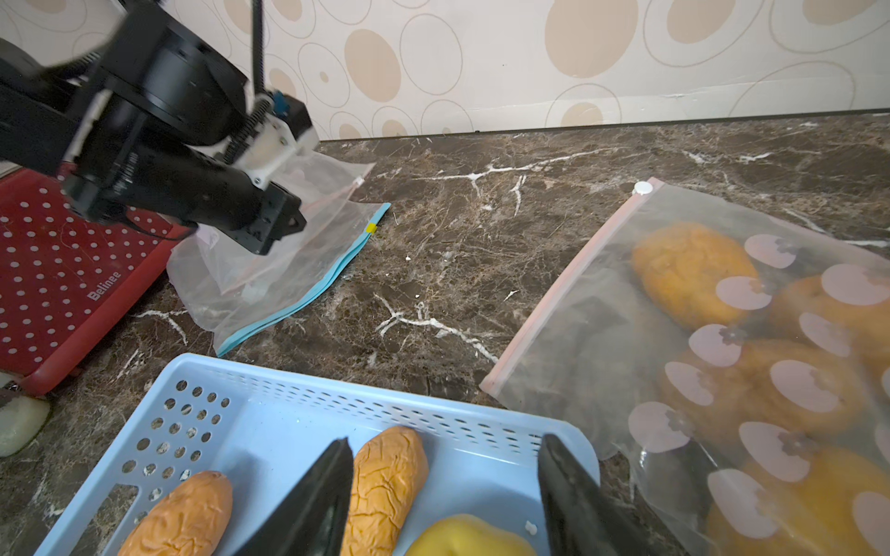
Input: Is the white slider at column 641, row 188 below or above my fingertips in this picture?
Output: Above.
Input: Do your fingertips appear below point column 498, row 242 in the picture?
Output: Yes.
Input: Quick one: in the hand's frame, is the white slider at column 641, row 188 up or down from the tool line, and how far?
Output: 2.5cm up.
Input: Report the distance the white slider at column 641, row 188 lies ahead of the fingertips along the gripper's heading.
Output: 24.4cm.
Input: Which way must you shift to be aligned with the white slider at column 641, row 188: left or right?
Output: Right.
